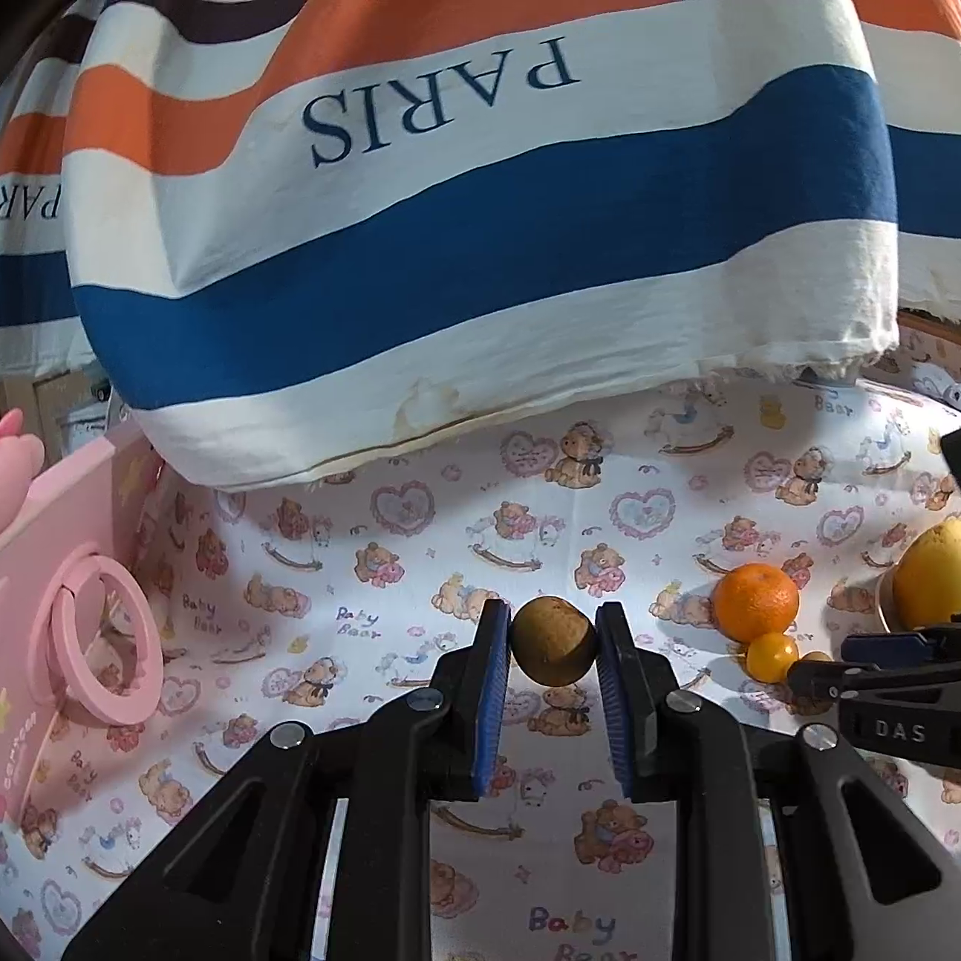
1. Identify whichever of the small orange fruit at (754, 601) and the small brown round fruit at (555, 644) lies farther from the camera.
the small orange fruit
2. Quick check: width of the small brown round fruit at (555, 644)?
approx. 2.3 centimetres
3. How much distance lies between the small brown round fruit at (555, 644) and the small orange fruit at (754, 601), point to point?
approx. 16.7 centimetres
